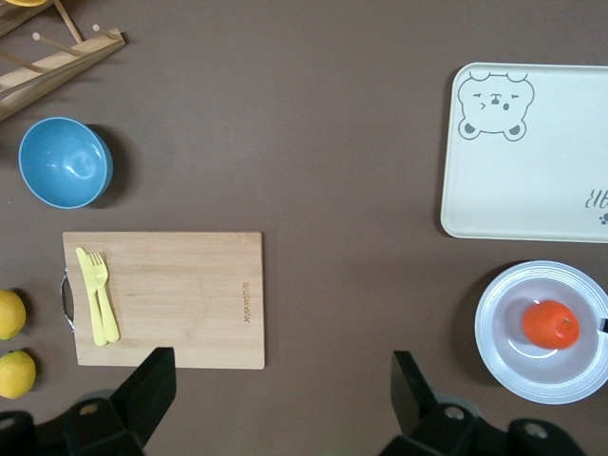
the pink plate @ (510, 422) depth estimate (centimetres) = Not found.
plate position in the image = (585, 375)
